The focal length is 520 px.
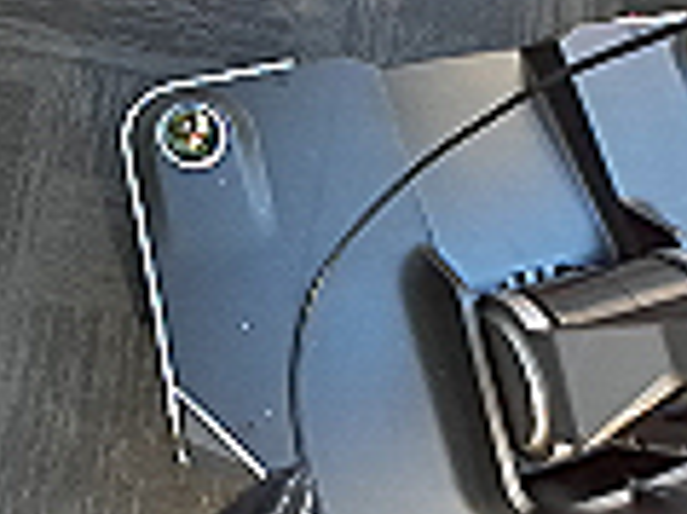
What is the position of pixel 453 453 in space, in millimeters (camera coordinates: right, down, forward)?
(86, 153, 394)

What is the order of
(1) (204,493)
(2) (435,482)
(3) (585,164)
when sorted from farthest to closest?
1. (1) (204,493)
2. (3) (585,164)
3. (2) (435,482)

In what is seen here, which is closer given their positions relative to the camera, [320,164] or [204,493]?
[320,164]

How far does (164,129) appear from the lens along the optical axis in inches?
16.64

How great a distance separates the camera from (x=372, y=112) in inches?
17.96

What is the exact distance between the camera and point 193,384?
40.0 cm

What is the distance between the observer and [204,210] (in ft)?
1.376

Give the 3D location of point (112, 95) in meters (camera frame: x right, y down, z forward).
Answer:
(-0.296, -0.208, 0.685)

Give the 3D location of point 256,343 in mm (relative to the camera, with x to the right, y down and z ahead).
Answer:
(-67, 68, 405)

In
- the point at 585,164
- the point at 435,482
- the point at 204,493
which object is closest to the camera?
the point at 435,482

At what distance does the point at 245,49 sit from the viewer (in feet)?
2.385

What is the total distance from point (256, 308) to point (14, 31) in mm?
539

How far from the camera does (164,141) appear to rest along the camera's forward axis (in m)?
0.422

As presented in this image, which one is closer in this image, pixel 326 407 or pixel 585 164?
pixel 326 407

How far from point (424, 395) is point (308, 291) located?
4.83 inches

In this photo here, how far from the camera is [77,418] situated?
2.077 feet

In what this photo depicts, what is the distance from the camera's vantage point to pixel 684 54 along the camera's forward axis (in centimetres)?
50.1

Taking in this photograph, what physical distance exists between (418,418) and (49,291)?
0.490 m

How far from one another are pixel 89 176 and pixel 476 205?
19.09 inches

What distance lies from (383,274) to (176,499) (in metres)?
0.437

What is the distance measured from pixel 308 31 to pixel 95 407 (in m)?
0.575

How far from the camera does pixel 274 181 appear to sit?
43.2 cm

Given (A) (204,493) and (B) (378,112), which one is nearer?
(B) (378,112)
